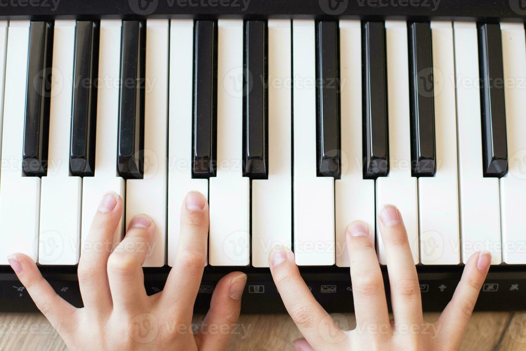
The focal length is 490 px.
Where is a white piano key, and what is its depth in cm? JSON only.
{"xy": [279, 154], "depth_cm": 27.6}
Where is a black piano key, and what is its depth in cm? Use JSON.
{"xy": [131, 101], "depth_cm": 27.2}
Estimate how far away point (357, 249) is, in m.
0.269
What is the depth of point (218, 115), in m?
0.276
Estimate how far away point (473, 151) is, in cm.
27.9
